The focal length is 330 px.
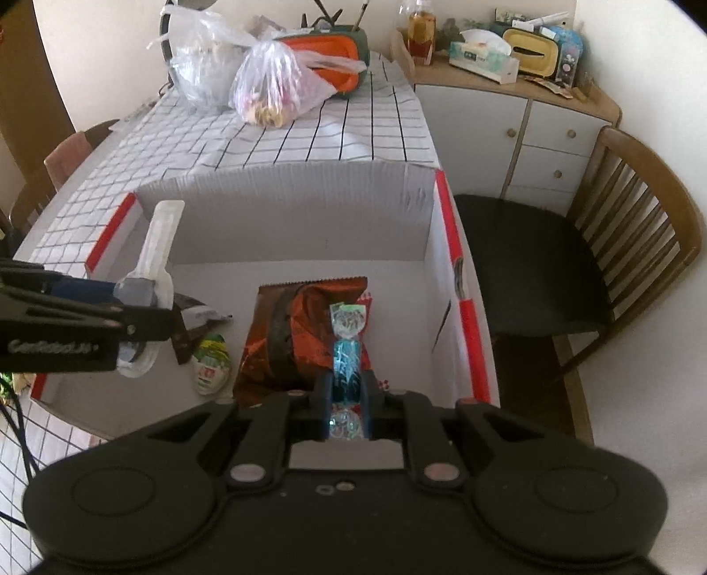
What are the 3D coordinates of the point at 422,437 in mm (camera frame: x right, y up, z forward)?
(17, -31, 70)

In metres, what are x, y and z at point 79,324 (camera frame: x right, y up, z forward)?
(-0.097, -0.008, 0.090)

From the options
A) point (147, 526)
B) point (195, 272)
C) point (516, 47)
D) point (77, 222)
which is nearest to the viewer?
point (147, 526)

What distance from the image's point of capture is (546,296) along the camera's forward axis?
25.86 inches

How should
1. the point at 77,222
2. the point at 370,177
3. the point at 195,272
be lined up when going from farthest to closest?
the point at 77,222 → the point at 195,272 → the point at 370,177

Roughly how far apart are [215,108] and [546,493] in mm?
766

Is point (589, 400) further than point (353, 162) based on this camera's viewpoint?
Yes

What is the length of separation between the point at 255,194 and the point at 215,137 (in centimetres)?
34.7

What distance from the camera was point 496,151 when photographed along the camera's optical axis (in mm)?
716

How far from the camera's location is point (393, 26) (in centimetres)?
68.8

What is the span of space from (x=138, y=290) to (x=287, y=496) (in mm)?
169

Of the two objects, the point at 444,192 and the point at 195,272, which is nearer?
the point at 444,192

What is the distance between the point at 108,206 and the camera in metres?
0.418

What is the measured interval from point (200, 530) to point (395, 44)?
0.969m

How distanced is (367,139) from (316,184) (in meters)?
0.266

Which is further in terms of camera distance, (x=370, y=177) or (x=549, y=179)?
(x=549, y=179)

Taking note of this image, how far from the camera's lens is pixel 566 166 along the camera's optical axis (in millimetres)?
709

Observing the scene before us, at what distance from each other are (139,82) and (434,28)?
3.103ft

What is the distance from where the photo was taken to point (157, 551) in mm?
32

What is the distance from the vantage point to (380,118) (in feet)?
1.655

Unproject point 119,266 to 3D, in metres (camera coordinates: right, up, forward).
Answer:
(-0.199, 0.030, 0.236)

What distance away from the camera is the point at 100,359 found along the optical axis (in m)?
0.101

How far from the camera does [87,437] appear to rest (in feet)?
0.723
